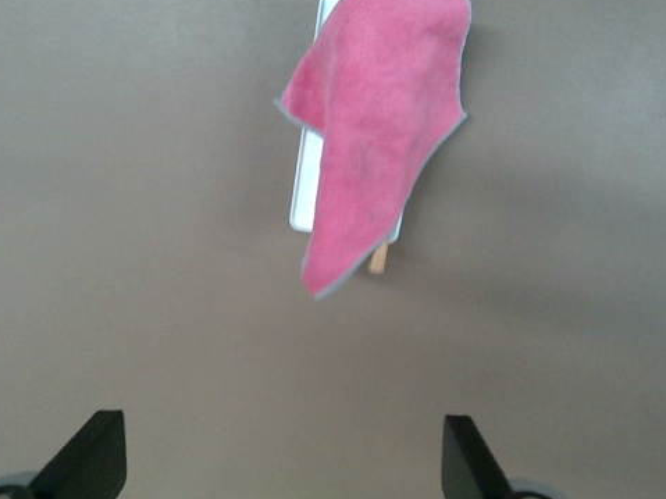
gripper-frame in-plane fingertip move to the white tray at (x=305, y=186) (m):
left by 0.004 and up by 0.082
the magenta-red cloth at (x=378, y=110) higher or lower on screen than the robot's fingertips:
higher
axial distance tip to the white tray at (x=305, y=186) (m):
0.360
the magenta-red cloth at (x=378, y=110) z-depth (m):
0.375
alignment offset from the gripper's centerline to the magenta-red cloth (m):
right by 0.051 and up by 0.134
